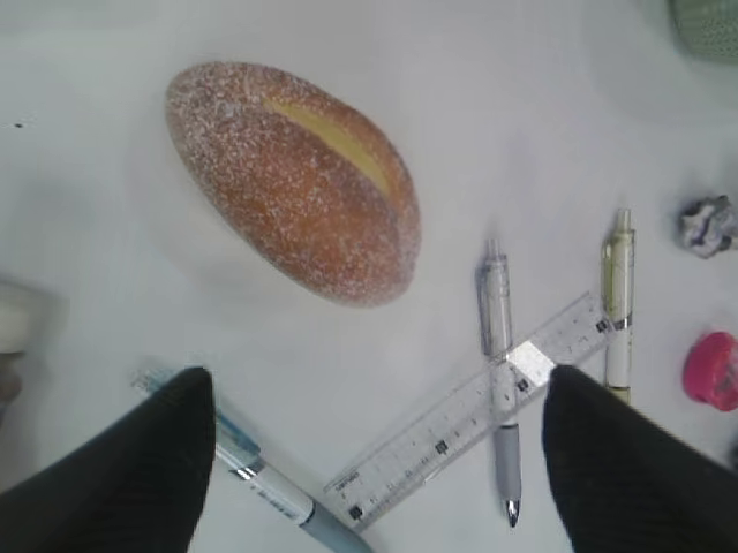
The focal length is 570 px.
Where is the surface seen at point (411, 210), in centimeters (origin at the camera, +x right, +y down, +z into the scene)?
(1.5, -1.7, 20.6)

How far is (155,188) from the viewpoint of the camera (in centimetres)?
22.2

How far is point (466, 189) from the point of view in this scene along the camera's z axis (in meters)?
0.271

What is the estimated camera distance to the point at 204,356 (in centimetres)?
23.5

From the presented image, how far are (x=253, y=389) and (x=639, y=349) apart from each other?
214mm

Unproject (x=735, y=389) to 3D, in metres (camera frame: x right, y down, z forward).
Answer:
(0.208, 0.075, 0.325)

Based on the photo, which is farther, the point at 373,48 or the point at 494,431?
the point at 494,431

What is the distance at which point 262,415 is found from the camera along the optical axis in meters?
0.246

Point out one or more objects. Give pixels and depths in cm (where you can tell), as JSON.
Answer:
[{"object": "grey pen", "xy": [499, 380], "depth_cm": 27.7}, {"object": "clear ruler", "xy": [473, 414]}, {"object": "bread", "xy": [293, 184], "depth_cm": 18.0}, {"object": "crumpled paper ball", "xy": [709, 225], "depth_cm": 31.5}, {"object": "blue-and-white pen", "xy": [272, 489], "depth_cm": 24.0}, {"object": "pink pencil sharpener", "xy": [712, 370], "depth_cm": 31.8}]

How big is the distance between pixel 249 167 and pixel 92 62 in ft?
0.275

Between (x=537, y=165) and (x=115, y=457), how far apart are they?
246mm

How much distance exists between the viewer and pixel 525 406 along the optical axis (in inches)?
11.11

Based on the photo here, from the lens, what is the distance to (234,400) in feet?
0.791

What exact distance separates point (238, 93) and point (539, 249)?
171 mm

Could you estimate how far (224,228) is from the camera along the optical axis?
0.765 feet

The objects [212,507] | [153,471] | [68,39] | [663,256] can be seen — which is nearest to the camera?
[153,471]

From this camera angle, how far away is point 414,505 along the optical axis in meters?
0.277

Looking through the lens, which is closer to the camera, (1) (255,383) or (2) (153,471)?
(2) (153,471)
